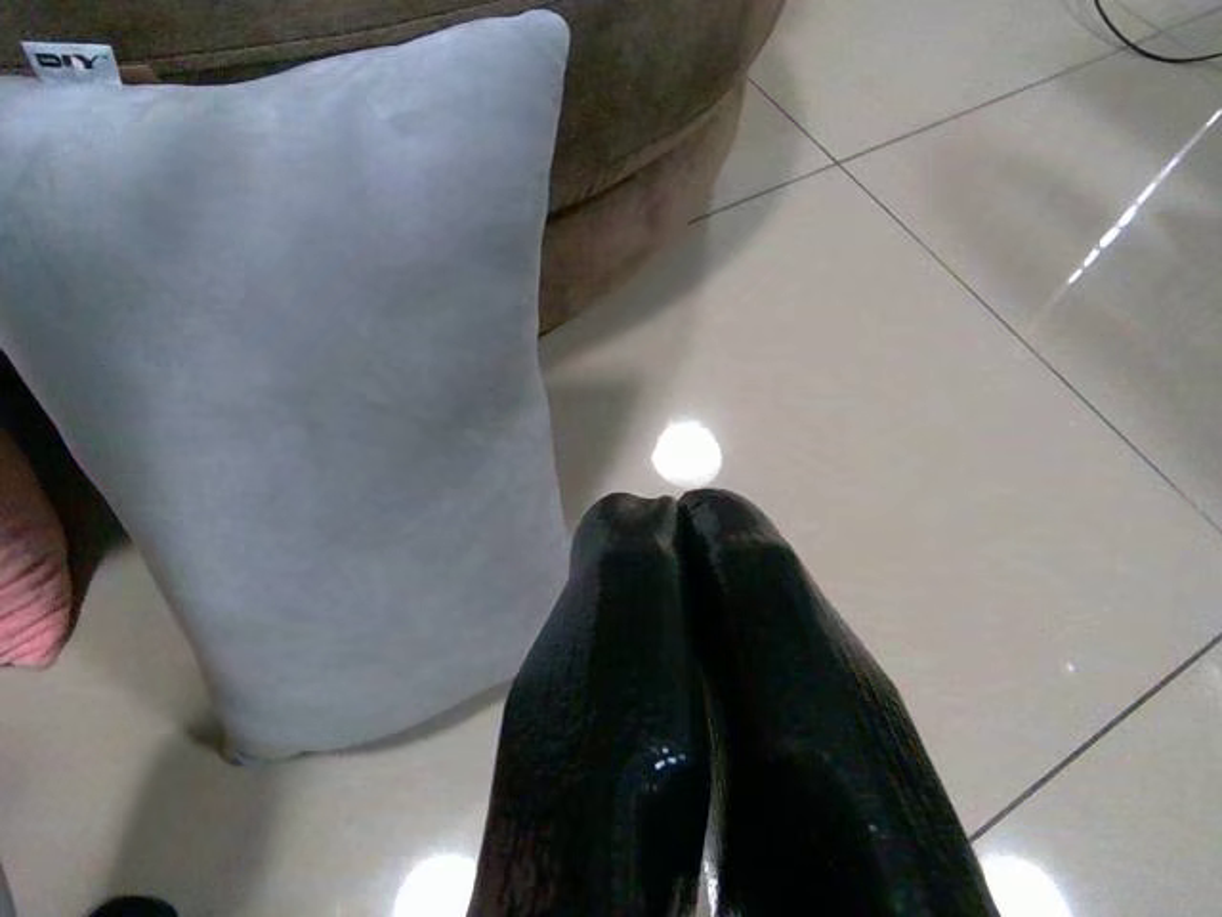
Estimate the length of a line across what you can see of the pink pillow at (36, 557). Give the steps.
True span: about 13.2 cm
Edges: (36, 478), (36, 667)
Span in pixels = 667 - 478 = 189 px
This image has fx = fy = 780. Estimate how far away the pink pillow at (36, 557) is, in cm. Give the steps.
Distance = focal length * true span / span in pixels = 780 * 13.2 / 189 = 54.5 cm
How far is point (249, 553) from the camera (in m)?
0.355
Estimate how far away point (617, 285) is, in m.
0.699
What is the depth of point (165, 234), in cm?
28.9
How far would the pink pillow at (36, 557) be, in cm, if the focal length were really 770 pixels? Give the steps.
Distance = focal length * true span / span in pixels = 770 * 13.2 / 189 = 53.8 cm
